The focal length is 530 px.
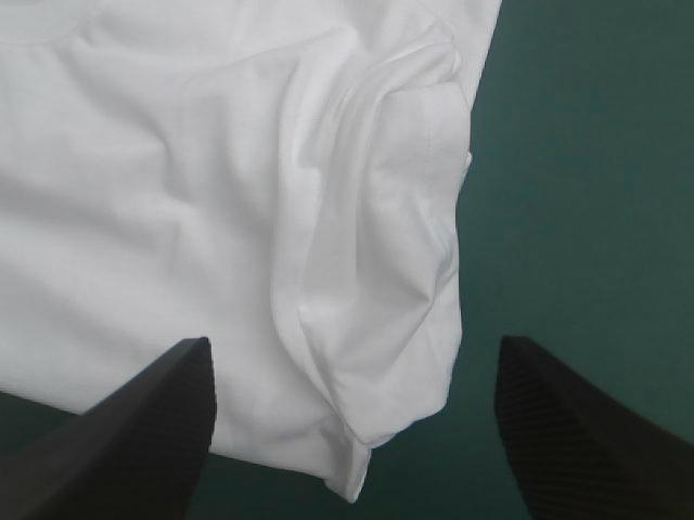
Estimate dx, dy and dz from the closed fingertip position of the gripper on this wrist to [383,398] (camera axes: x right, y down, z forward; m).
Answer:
(0.017, 0.049, 0.144)

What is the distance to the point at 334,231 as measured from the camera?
0.257 meters

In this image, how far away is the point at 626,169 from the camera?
0.885ft

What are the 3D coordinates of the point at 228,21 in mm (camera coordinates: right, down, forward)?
(-59, -108, 272)

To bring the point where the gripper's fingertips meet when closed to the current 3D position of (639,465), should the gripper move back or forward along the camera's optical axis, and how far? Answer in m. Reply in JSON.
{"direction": "back", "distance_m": 0.051}

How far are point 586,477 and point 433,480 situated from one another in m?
0.211

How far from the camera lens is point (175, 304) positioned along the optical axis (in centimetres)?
28.1

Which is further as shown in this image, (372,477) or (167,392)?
(372,477)

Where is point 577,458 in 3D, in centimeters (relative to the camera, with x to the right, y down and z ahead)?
(3.6, 3.5, 8.4)

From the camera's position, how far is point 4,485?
67mm

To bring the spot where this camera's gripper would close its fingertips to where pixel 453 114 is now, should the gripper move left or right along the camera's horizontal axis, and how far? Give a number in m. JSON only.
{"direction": "right", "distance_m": 0.047}

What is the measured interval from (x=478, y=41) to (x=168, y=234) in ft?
0.618

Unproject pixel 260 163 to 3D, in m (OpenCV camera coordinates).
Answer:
(-0.043, -0.036, 0.269)

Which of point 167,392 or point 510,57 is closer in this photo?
point 167,392

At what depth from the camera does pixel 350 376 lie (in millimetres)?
269

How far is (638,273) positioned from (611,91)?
92 millimetres

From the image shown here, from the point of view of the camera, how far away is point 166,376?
9.8 cm

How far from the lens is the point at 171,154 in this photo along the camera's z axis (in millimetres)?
275

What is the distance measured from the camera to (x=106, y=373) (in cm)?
28.0

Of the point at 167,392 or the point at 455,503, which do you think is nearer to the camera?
the point at 167,392

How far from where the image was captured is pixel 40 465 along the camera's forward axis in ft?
0.236

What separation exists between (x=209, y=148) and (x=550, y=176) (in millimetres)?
174

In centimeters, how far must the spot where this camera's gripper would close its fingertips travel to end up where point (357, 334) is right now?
15.0

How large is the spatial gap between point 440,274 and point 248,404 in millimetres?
119

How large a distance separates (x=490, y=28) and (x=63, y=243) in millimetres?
247
